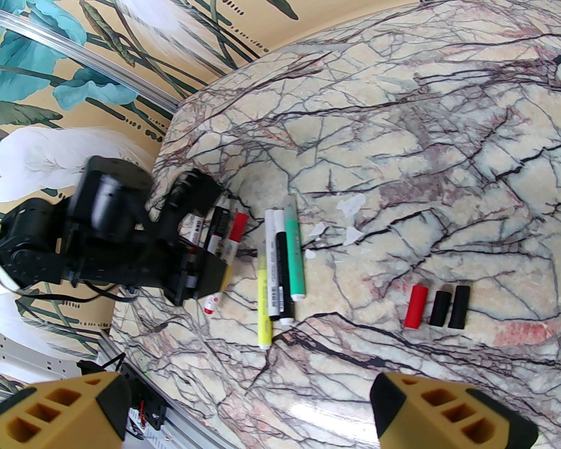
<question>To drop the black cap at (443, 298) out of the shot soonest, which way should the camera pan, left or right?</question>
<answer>left</answer>
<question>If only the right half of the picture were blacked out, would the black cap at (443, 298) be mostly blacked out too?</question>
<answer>yes</answer>
